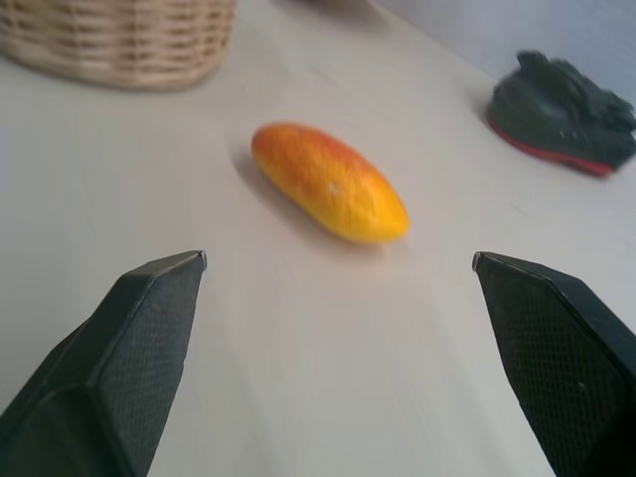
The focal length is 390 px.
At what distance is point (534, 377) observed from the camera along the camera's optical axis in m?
0.074

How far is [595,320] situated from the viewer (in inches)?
2.48

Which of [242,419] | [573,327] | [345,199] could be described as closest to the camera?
[573,327]

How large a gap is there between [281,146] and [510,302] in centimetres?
17.9

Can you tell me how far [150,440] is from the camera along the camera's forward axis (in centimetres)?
6.8

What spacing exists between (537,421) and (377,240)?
6.28 inches

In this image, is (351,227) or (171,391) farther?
(351,227)

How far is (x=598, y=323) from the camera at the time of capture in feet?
0.204

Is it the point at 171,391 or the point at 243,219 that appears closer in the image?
the point at 171,391

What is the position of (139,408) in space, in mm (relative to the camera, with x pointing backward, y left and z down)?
(-64, 29, 28)

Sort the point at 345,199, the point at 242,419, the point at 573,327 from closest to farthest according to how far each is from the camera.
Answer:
the point at 573,327 → the point at 242,419 → the point at 345,199

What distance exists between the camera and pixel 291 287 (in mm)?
212

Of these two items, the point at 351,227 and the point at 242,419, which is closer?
the point at 242,419

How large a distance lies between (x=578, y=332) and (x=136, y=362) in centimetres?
7.2

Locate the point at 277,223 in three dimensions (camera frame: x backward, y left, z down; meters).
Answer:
(-0.243, 0.021, -0.009)

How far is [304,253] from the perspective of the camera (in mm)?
233

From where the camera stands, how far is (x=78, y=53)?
24.1 cm

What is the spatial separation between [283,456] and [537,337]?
117mm

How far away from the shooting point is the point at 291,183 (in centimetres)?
23.4

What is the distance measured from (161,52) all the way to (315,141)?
0.413ft

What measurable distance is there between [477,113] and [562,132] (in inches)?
4.00

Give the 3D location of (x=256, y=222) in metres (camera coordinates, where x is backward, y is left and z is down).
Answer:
(-0.238, 0.034, -0.009)

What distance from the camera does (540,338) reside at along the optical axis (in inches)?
2.85
